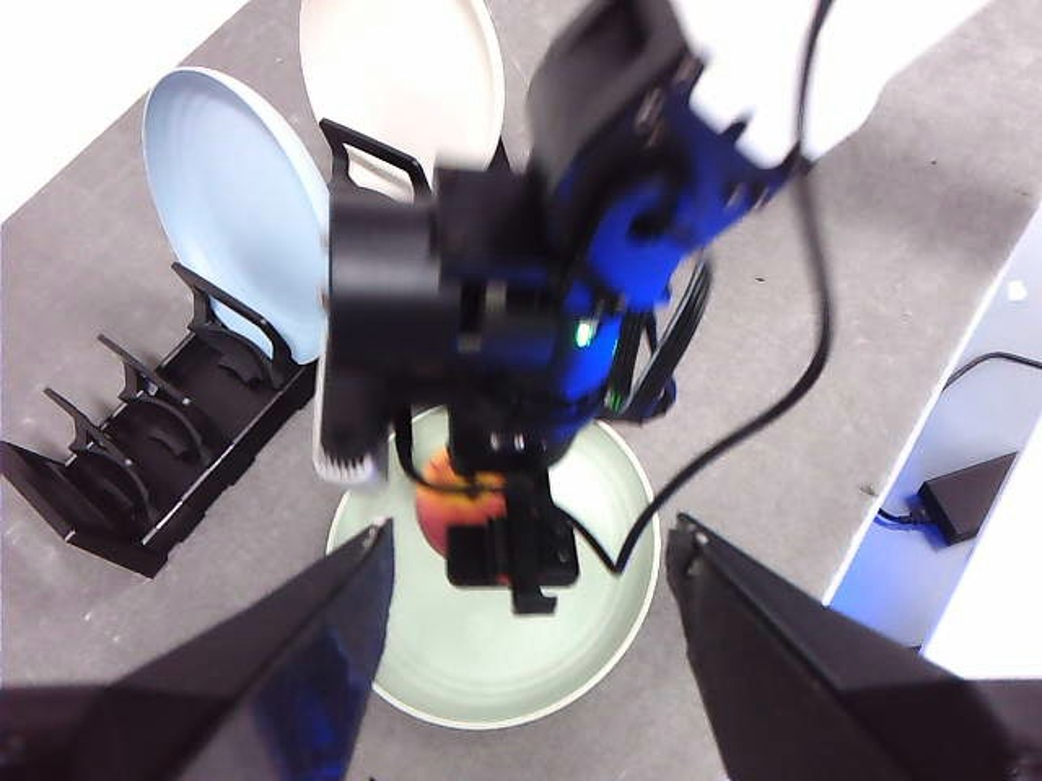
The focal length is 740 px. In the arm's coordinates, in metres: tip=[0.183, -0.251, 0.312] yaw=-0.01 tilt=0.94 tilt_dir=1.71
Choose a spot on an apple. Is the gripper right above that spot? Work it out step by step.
Apple: pixel (448, 497)
Where the gripper would land: (660, 754)
Offset right in the picture ≈ -0.081 m
Offset up in the picture ≈ 0.099 m
Picture right, in the arm's axes = (cos(yaw), sin(yaw)) = (cos(-0.01), sin(-0.01)) = (1.000, -0.010)
Picture up, in the arm's axes = (-sin(yaw), cos(yaw)) = (0.010, 1.000)
Move = offset right × picture right + offset up × picture up = -0.081 × (1.000, -0.010) + 0.099 × (0.010, 1.000) = (-0.080, 0.100) m
Goal = tip + move = (0.183, -0.251) + (-0.080, 0.100) = (0.103, -0.151) m
Length of the move = √((-0.080)² + 0.100²) = 0.128 m
Lined up (within 0.02 m)? 0.128 ≥ 0.02, so no
